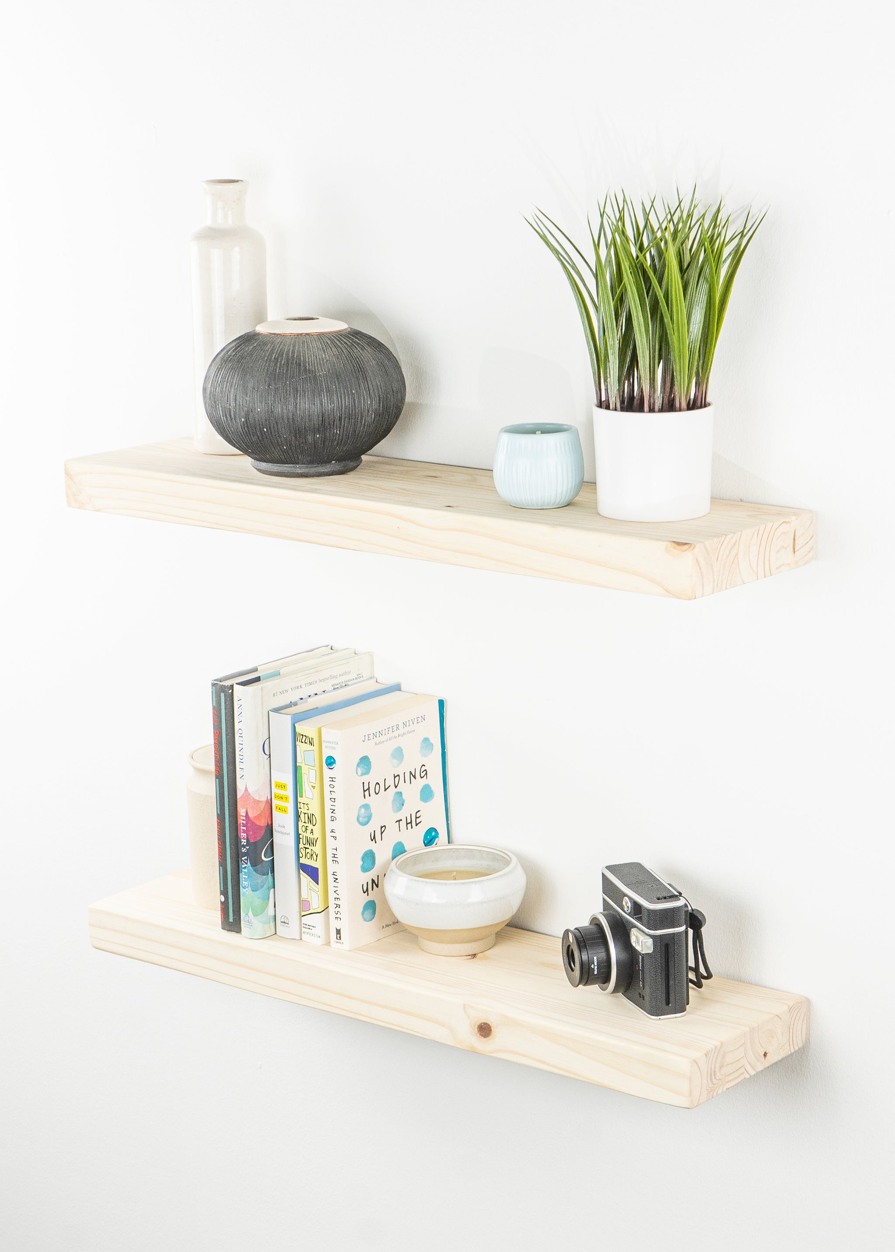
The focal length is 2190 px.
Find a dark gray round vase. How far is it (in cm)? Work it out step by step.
Position in the image: (303, 394)
Endpoints: (203, 397), (406, 394)
Size in pixels = √((406 − 203)² + (397 − 394)²) = 203 px
Real size ≈ 17.2 cm
Distance = focal length × real size / size in pixels = 2190 × 17.2 / 203 = 185.6 cm
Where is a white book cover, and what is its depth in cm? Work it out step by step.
Position in the image: (258, 769)
Endpoints: (243, 931), (298, 666)
Size in pixels = √((298 − 243)² + (931 − 666)²) = 271 px
Real size ≈ 24.5 cm
Distance = focal length × real size / size in pixels = 2190 × 24.5 / 271 = 198.0 cm
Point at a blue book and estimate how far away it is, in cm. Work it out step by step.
Position in the image: (304, 811)
Endpoints: (292, 937), (319, 696)
Size in pixels = √((319 − 292)² + (937 − 696)²) = 243 px
Real size ≈ 21.7 cm
Distance = focal length × real size / size in pixels = 2190 × 21.7 / 243 = 195.6 cm
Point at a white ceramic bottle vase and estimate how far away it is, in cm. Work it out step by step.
Position in the image: (223, 288)
Endpoints: (208, 451), (235, 178)
Size in pixels = √((235 − 208)² + (451 − 178)²) = 274 px
Real size ≈ 24.7 cm
Distance = focal length × real size / size in pixels = 2190 × 24.7 / 274 = 197.4 cm
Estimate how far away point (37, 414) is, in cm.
223.7
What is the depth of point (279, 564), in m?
2.11
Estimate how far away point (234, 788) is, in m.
1.97
